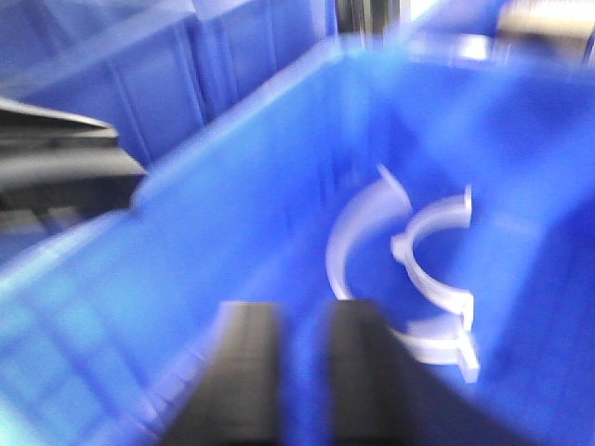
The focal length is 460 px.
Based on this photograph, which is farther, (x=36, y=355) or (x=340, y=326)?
(x=36, y=355)

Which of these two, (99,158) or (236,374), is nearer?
(236,374)

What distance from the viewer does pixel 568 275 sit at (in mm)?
404

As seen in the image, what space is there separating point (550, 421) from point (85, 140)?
1.112ft

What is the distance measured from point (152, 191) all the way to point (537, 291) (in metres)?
0.329

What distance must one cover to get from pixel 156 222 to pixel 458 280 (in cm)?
27.2

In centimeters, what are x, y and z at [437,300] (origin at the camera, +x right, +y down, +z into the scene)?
(12.4, 8.2, 40.3)

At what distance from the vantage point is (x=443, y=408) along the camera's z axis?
0.068 meters

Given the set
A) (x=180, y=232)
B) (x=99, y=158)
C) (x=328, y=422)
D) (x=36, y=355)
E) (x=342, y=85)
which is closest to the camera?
(x=328, y=422)

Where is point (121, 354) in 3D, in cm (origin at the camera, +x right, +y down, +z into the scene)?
(-12.7, 10.7, 33.3)

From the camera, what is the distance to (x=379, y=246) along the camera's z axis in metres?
0.467

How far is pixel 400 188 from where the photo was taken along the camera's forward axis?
521mm

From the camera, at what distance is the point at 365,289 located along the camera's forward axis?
1.408 ft

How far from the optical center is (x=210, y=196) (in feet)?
1.185

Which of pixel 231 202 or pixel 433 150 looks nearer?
pixel 231 202

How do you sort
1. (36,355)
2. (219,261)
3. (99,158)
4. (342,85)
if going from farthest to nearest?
(342,85) → (219,261) → (36,355) → (99,158)

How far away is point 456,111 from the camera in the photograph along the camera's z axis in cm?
43.5

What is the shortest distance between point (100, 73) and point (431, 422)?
0.527 metres

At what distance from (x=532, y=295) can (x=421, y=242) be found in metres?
0.111

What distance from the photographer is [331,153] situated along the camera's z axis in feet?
1.624

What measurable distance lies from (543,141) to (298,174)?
22.2cm

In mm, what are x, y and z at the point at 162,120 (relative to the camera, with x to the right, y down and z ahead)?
(-172, -112, 584)

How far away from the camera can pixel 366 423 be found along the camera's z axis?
0.068 metres
